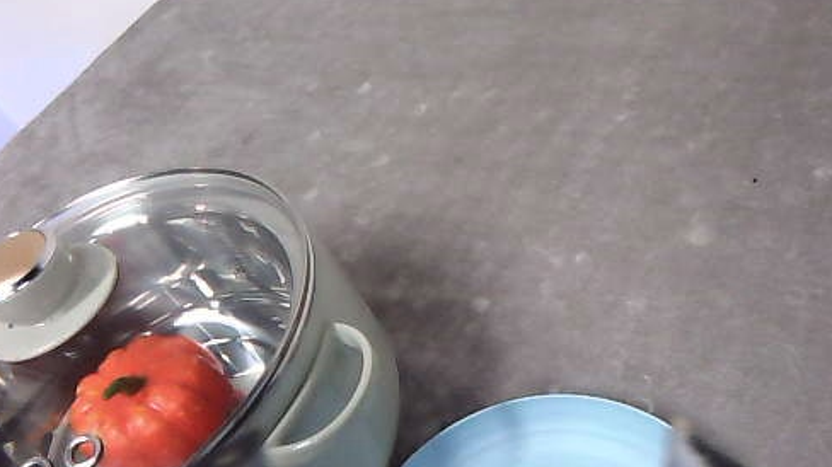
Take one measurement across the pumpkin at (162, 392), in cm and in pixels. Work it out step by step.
Actual size ≈ 7.2 cm
Edges: (102, 449), (206, 351)
Size in the image = sqrt((206 - 102)^2 + (449 - 351)^2) = 143 px
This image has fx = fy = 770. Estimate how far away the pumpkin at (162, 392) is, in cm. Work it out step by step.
Distance from the camera = focal length * actual size / size in the image = 770 * 7.2 / 143 = 38.8 cm
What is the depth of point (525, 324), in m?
0.482
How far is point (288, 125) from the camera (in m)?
0.711
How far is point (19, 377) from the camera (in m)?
0.422
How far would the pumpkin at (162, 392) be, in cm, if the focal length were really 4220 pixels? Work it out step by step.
Distance from the camera = focal length * actual size / size in the image = 4220 * 7.2 / 143 = 212.5 cm
